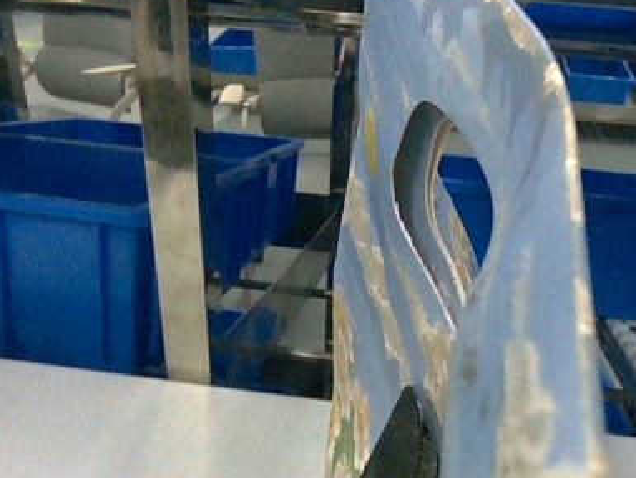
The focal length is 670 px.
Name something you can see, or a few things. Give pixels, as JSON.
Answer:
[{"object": "bag", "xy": [465, 274]}]

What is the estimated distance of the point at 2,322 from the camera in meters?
0.647

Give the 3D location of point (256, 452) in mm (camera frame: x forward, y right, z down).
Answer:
(490, -44, 157)

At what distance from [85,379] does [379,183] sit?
0.500m

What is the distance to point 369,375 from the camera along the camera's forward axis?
0.421 feet

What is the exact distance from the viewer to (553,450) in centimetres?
5.9

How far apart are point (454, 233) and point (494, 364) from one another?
0.038 m

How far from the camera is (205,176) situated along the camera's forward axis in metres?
0.479

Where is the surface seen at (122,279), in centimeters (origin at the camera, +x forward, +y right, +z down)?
(60.4, -17.1, 3.7)

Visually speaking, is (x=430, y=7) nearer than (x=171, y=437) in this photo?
Yes

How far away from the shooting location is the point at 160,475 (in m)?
0.471

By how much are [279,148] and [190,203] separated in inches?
22.63

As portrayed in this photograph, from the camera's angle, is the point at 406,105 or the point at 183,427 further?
the point at 183,427

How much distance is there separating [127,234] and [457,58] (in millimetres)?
539

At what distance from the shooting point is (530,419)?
0.207 feet

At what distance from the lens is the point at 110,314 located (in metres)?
0.617

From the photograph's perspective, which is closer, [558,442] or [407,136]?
[558,442]

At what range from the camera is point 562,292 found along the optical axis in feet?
0.210
